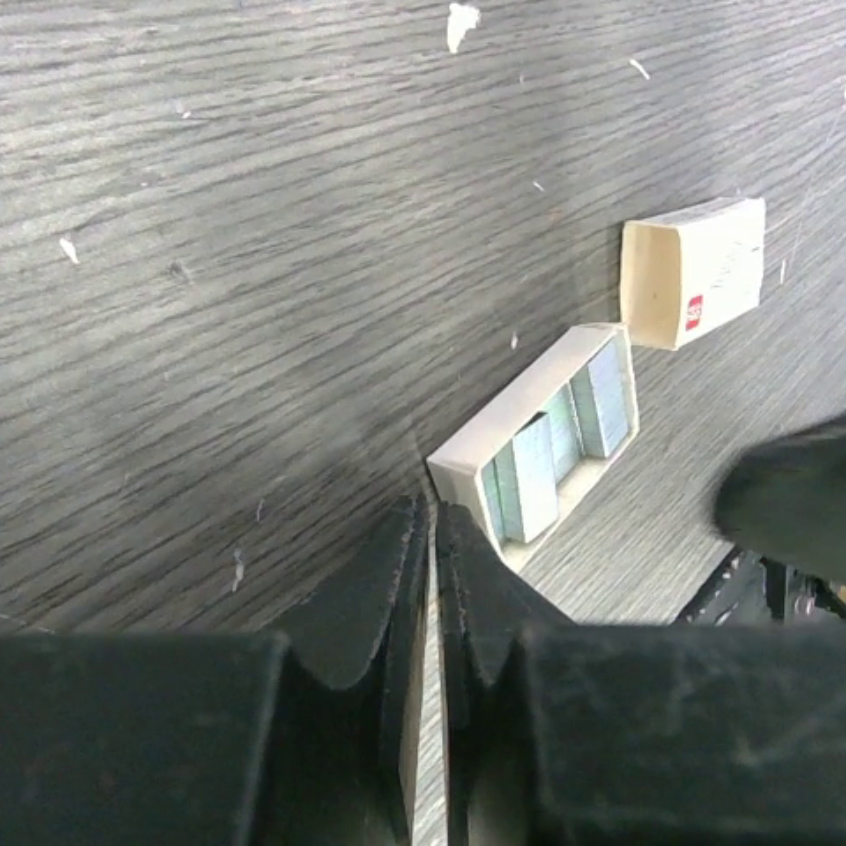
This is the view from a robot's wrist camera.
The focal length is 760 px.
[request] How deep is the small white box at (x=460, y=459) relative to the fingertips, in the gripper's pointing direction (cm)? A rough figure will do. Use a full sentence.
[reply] The small white box at (x=460, y=459) lies ahead of the gripper tips, along the gripper axis, by 1 cm.
